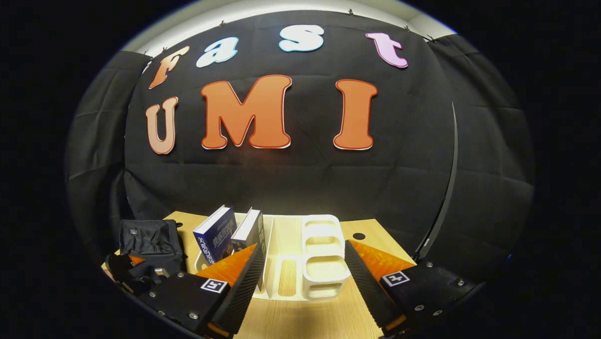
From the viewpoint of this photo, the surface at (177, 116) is fifty-one centimetres away.
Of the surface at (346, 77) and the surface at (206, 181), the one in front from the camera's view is the surface at (346, 77).
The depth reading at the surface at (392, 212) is sixty-eight centimetres.
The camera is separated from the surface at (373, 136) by fifty-seven centimetres.
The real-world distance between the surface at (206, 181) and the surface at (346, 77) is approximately seventy-six centimetres.
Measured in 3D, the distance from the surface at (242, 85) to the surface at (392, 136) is sixty-three centimetres.
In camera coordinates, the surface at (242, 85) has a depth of forty-nine centimetres.
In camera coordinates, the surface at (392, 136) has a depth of fifty-seven centimetres.
